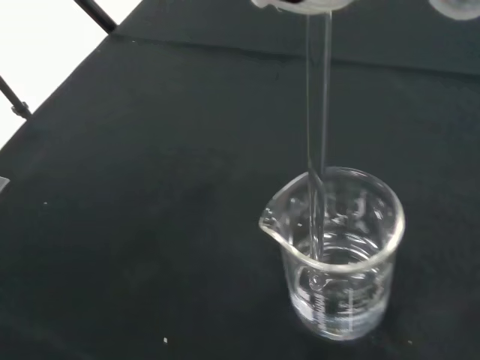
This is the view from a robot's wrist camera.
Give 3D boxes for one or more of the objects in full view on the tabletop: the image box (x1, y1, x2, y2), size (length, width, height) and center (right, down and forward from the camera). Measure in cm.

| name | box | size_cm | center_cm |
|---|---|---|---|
| clear glass beaker | [260, 167, 405, 340] | [6.8, 6.5, 9.5] | [5.8, 5.0, 27.8] |

